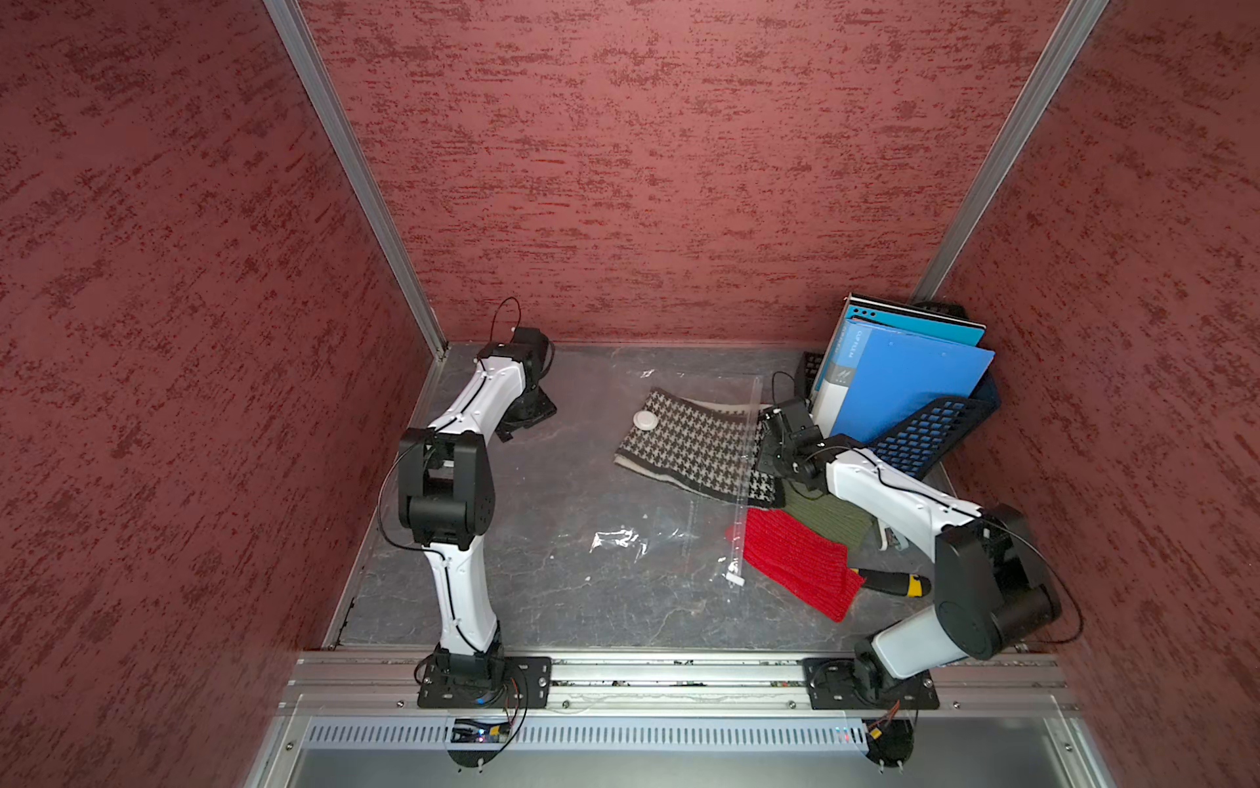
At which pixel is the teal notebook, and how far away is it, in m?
(882, 310), 0.879 m
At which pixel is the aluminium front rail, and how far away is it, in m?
(585, 686), 0.763 m
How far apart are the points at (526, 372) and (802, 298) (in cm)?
72.1
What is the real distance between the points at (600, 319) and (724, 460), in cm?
48.0
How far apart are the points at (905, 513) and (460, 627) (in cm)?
56.6
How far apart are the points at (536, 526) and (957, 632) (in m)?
0.691
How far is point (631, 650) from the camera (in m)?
0.796
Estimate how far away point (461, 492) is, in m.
0.536
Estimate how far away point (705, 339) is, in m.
1.252
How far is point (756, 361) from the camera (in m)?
1.208
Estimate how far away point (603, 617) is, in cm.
82.3
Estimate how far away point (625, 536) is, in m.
0.893
